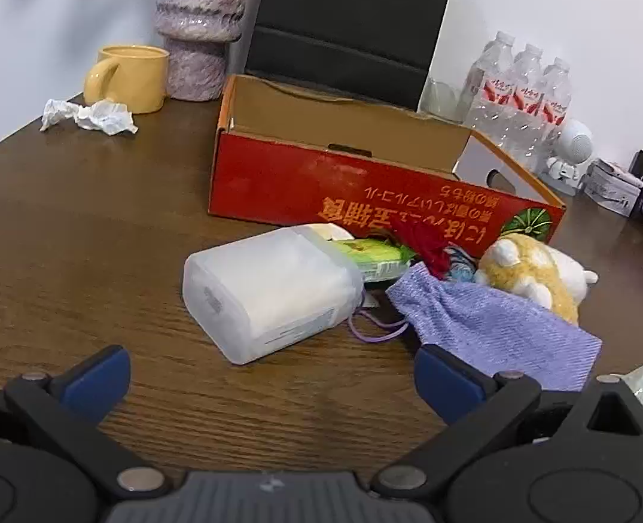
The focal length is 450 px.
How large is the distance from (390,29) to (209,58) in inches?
10.30

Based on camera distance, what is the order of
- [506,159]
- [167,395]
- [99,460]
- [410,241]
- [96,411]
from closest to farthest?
[99,460] < [96,411] < [167,395] < [410,241] < [506,159]

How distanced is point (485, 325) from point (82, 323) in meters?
0.238

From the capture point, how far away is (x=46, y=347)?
0.650ft

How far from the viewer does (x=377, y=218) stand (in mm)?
364

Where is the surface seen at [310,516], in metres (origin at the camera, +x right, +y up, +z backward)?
(-0.001, -0.034, -0.054)

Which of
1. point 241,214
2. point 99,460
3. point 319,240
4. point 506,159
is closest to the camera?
point 99,460

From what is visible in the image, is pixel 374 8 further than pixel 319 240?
Yes

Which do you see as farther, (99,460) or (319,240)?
(319,240)

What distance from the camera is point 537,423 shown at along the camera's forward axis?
0.086 metres

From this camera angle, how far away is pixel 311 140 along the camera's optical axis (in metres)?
0.549

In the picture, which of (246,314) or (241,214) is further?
(241,214)

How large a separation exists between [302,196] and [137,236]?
129 millimetres

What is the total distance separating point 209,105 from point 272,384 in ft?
1.618

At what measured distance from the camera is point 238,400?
0.211 m

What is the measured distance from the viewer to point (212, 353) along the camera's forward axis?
231 mm

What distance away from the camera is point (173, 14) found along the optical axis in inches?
20.46

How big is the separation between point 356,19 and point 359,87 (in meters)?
0.098

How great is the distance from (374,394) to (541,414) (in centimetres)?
15.7

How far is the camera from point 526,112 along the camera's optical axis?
68.3cm

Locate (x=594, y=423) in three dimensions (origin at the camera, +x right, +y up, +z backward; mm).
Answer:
(61, -36, -81)

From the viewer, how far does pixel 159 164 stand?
405mm

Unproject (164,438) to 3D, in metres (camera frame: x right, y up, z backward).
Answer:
(-0.069, -0.080, -0.181)
